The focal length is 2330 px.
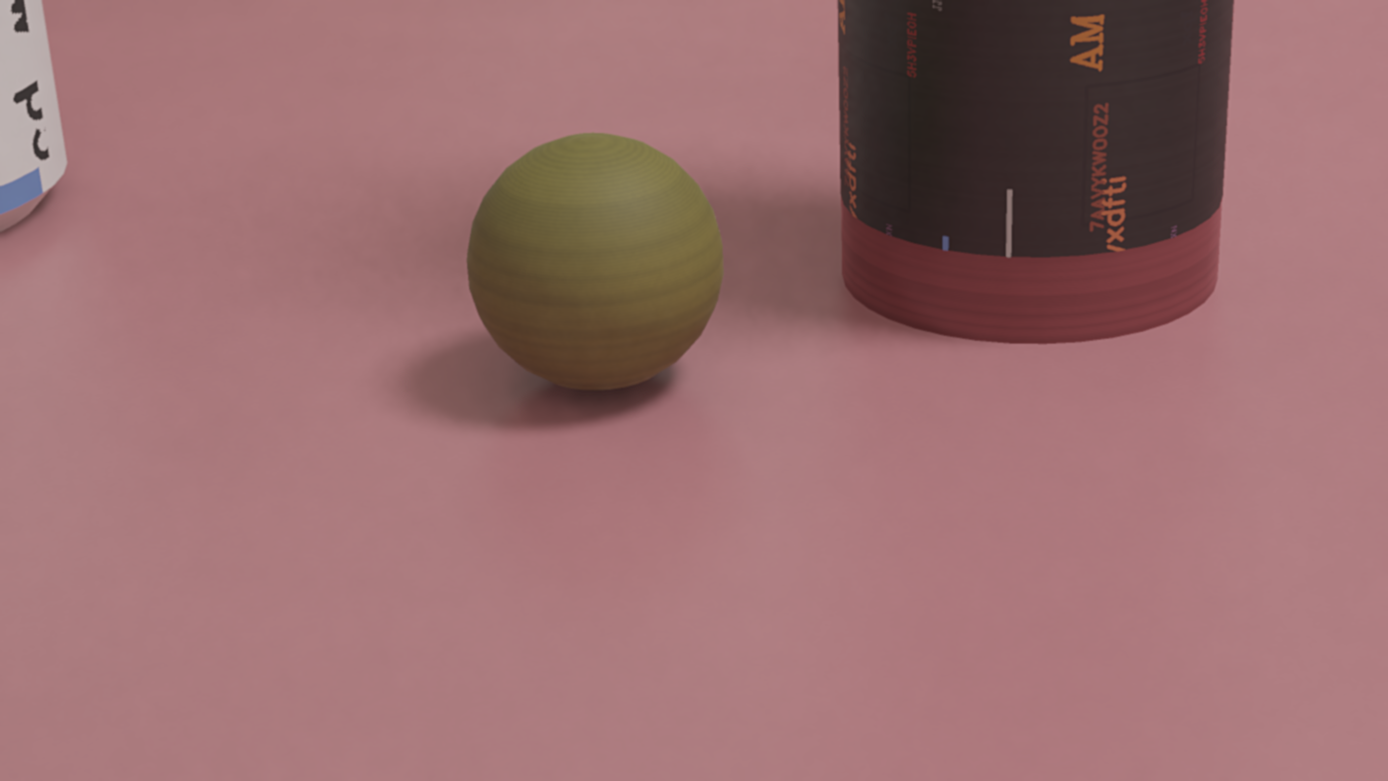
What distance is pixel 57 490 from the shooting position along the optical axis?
341 mm

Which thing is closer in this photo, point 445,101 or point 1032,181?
point 1032,181

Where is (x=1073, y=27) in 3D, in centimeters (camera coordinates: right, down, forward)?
(5.8, -5.5, 35.4)

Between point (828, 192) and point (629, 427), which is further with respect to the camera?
point (828, 192)

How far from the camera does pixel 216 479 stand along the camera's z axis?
34.3cm

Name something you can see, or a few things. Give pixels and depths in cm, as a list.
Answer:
- ball [595, 261]: 34.2 cm

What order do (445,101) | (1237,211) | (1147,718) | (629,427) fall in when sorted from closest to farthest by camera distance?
(1147,718), (629,427), (1237,211), (445,101)

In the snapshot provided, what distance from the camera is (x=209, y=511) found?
1.092 feet

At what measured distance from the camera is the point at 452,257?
42.2 cm

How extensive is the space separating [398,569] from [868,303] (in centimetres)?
11.0

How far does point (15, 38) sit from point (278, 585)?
6.56 inches

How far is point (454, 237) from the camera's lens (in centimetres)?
43.2

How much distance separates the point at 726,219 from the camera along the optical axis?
435 millimetres

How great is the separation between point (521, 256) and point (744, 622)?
0.246ft

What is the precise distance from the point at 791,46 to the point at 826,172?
0.297 feet

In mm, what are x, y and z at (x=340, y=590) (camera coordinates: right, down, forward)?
(-47, 27, 310)

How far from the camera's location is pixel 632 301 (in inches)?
13.55

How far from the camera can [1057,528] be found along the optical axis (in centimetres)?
31.8
